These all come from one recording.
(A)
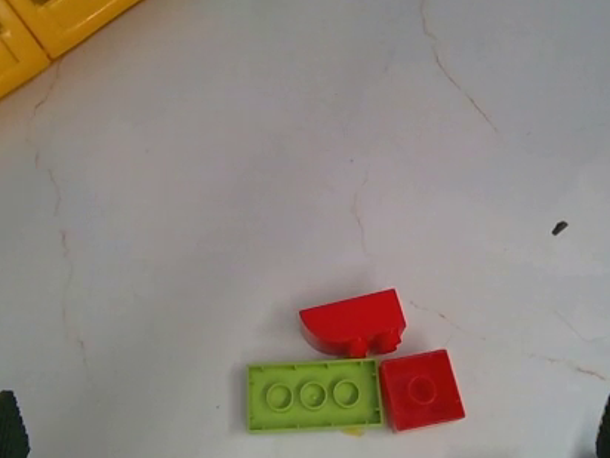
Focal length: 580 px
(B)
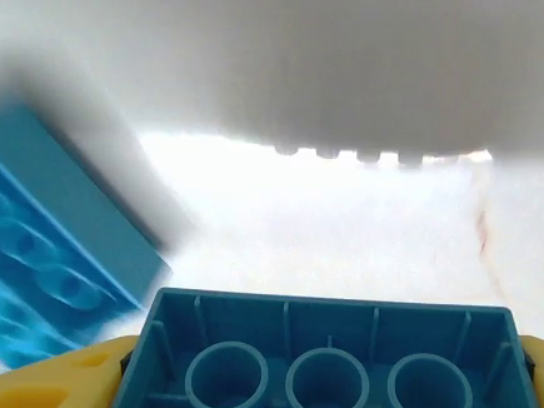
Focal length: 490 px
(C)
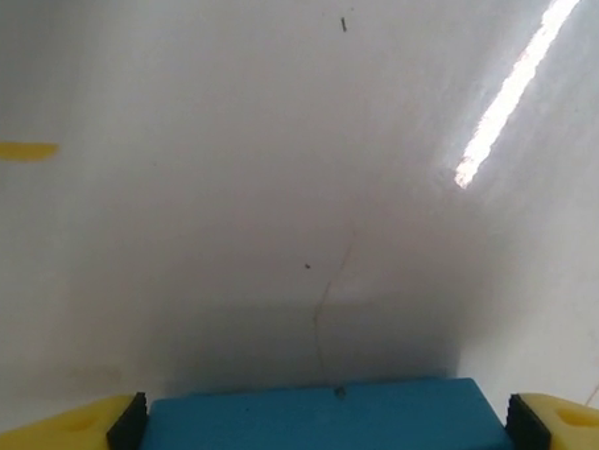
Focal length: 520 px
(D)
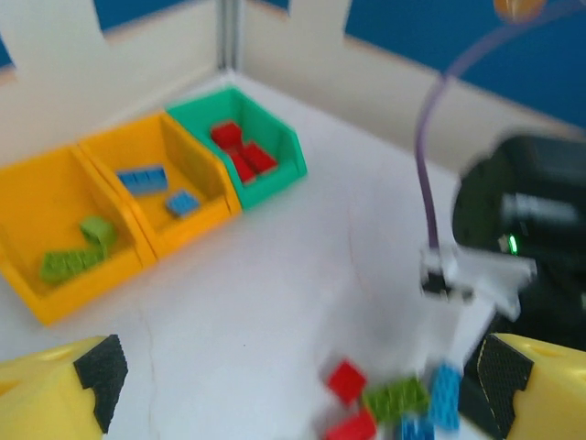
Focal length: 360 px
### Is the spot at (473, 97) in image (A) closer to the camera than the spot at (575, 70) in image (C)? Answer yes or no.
No.

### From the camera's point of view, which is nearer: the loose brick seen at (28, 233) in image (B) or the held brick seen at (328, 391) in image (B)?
held brick

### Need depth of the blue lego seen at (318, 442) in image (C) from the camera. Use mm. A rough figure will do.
83

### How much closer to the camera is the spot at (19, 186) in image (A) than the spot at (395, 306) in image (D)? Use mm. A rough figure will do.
96

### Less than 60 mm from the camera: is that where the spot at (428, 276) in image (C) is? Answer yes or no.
No.

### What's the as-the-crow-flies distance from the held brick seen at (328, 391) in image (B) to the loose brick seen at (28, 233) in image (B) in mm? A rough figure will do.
92

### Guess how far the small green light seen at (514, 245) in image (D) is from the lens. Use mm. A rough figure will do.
186

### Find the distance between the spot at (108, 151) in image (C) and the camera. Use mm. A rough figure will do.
86

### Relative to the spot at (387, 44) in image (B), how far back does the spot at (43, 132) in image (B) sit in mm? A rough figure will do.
24

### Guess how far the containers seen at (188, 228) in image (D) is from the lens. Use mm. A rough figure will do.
421

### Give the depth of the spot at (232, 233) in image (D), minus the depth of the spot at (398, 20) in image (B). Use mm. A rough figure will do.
365

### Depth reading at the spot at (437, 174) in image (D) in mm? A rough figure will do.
614

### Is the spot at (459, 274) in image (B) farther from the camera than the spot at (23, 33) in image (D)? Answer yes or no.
No.

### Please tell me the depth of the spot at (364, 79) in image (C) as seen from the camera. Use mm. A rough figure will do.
86

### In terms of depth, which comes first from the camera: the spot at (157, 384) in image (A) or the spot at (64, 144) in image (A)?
spot at (157, 384) in image (A)

